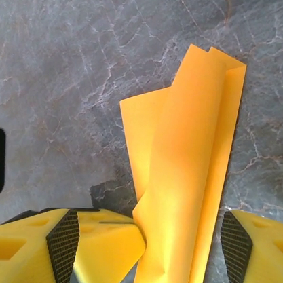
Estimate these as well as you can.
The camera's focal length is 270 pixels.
Input: Distance of the paper seen at x=191, y=164 from the gripper fingertips? I need it in millimetres. Number only.
Output: 31
